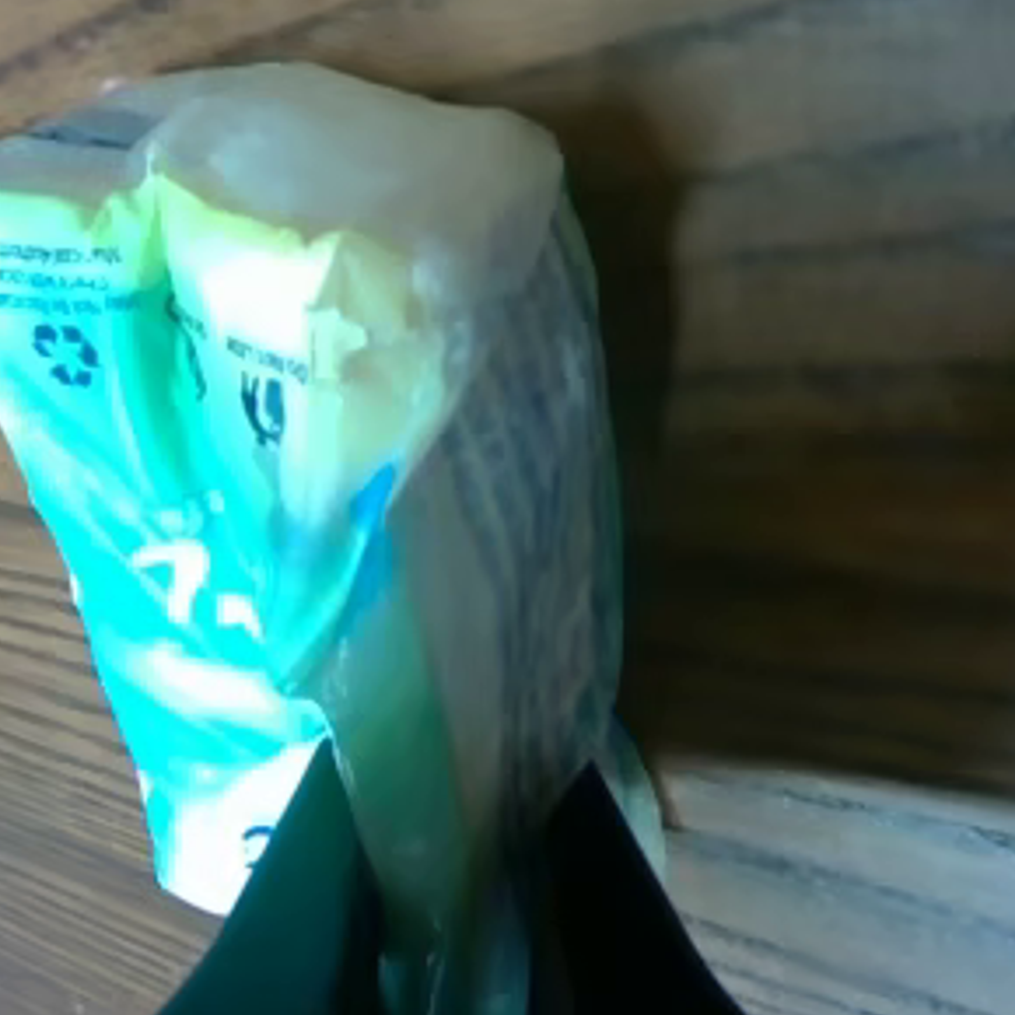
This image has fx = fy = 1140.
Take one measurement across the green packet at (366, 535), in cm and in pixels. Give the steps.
Actual size ≈ 6.6 cm
Edge pixels: (184, 73), (523, 933)
Apparent size = √((523 - 184)² + (933 - 73)²) = 924 px
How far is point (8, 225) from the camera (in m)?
0.08
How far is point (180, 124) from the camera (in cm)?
7.8
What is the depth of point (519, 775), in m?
0.08
